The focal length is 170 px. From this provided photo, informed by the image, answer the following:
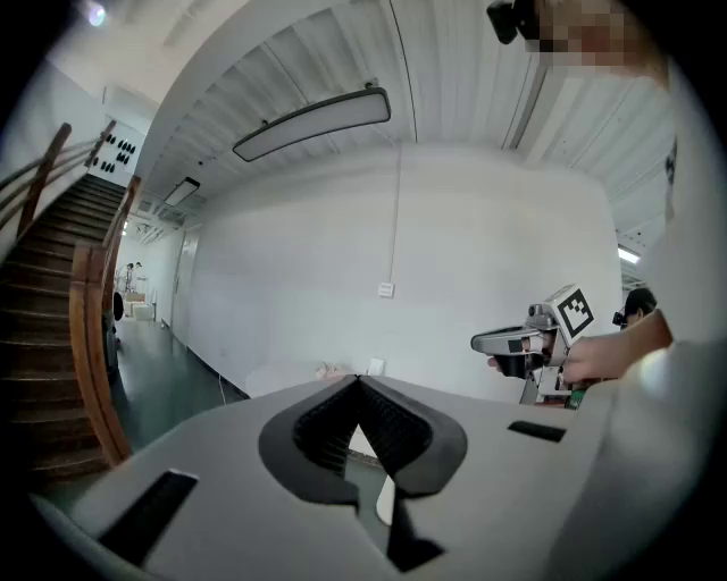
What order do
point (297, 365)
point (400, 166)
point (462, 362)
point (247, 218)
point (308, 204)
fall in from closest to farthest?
point (462, 362) → point (297, 365) → point (400, 166) → point (308, 204) → point (247, 218)

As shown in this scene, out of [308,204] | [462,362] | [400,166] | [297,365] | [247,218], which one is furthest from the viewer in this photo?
[247,218]

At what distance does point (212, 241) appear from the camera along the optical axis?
1.976 m

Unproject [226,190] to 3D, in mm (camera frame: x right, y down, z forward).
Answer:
(-2121, -1588, 2066)

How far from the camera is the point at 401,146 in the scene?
1.212 meters

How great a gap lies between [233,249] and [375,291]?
1.797m

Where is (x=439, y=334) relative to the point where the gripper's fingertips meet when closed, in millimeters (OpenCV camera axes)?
(475, 219, 890)

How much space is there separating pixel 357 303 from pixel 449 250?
0.714 m

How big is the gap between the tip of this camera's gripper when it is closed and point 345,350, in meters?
1.136

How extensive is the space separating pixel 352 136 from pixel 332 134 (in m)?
0.183

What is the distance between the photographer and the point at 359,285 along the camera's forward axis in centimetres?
119.7

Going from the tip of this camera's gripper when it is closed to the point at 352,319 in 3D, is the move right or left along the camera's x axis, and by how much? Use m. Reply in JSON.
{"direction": "left", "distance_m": 0.069}

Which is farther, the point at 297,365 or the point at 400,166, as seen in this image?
the point at 400,166

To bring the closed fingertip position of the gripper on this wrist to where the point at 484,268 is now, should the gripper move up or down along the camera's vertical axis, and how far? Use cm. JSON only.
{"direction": "up", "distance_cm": 19.4}

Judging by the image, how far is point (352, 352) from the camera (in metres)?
1.161

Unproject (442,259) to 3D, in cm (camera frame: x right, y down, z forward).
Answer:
(52.3, -20.2, 104.1)

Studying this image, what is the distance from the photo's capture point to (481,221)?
978mm

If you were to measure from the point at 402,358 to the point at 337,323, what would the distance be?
505 mm

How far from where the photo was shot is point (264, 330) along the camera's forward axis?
1447 mm

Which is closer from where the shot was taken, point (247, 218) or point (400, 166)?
point (400, 166)

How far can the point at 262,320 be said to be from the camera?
57.55 inches

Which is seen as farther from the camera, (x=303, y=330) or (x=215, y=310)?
(x=215, y=310)

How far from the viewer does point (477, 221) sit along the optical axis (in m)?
0.985

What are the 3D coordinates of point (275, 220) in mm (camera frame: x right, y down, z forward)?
(-860, -702, 1550)

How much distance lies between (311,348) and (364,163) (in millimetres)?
1614

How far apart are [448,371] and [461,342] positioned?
20.5 centimetres

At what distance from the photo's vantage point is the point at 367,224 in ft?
4.030
